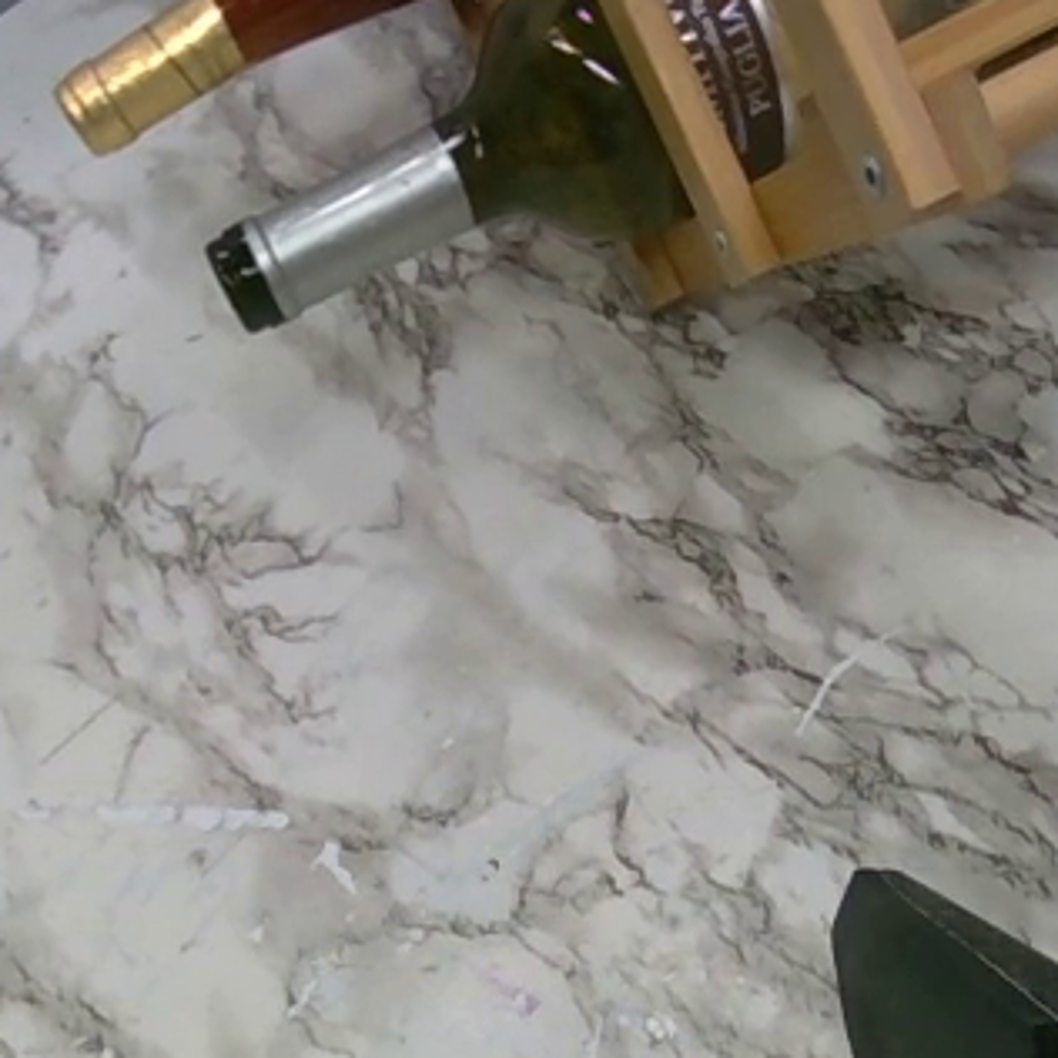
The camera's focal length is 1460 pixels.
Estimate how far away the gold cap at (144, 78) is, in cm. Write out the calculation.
Actual size ~ 6.0 cm
Edge pixels: (74, 124), (226, 26)
Apparent size = sqrt((226 - 74)**2 + (124 - 26)**2) = 181 px
Depth = focal length * actual size / apparent size = 1460 * 6.0 / 181 = 48.4 cm
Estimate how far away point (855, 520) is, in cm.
39.0
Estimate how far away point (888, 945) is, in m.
0.132
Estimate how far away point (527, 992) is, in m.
0.349
